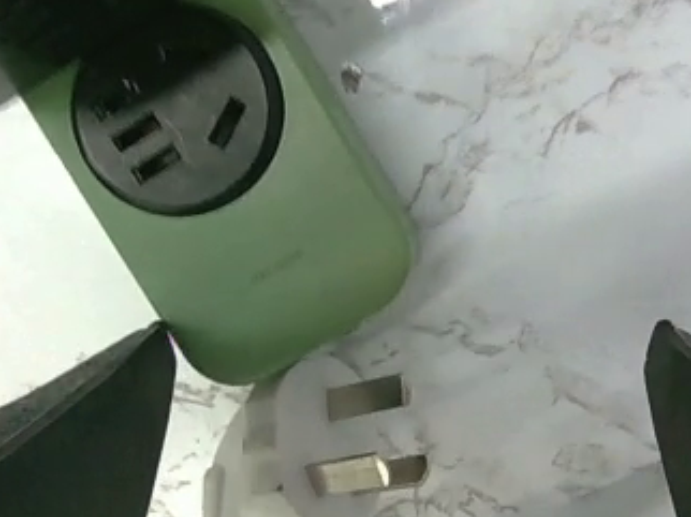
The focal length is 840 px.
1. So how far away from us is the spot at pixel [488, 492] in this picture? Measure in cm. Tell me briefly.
The camera is separated from the spot at pixel [488, 492] by 17.9 centimetres.
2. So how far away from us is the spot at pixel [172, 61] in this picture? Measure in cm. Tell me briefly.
The camera is separated from the spot at pixel [172, 61] by 14.3 centimetres.
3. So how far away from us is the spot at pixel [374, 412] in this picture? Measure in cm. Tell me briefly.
The camera is separated from the spot at pixel [374, 412] by 17.5 centimetres.
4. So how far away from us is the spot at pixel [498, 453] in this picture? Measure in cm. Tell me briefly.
The camera is separated from the spot at pixel [498, 453] by 17.7 centimetres.
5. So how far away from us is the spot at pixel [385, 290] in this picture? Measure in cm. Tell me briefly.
The camera is separated from the spot at pixel [385, 290] by 15.0 centimetres.
